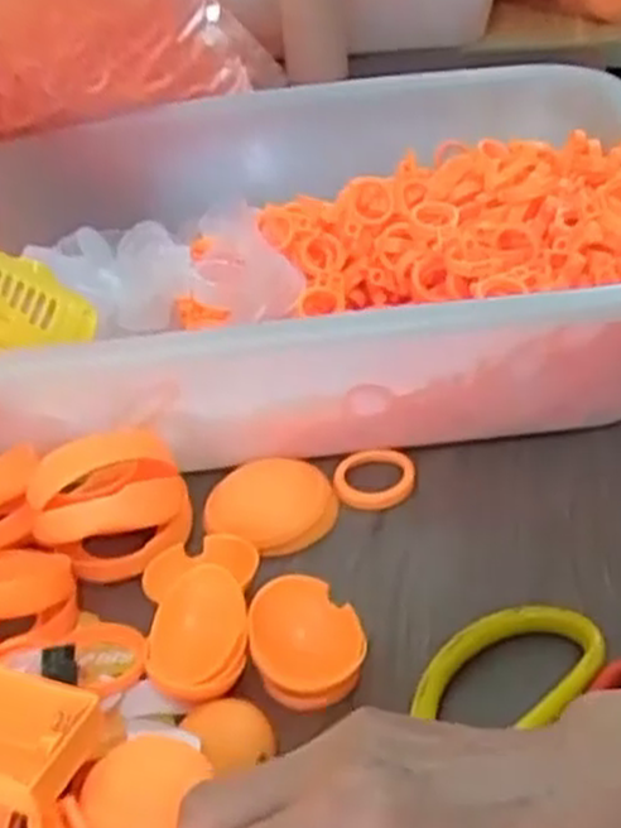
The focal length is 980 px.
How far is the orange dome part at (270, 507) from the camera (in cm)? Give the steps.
Edge pixels: (204, 507), (338, 507)
Real span ≈ 5.7 cm
Apparent span = 338 - 204 = 134 px
Distance from the camera = focal length * real span / apparent span = 980 * 5.7 / 134 = 41.7 cm
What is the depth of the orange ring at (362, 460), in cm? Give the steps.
Edge pixels: (332, 480), (416, 480)
Real span ≈ 3.7 cm
Apparent span = 416 - 332 = 84 px
Distance from the camera = focal length * real span / apparent span = 980 * 3.7 / 84 = 43.2 cm
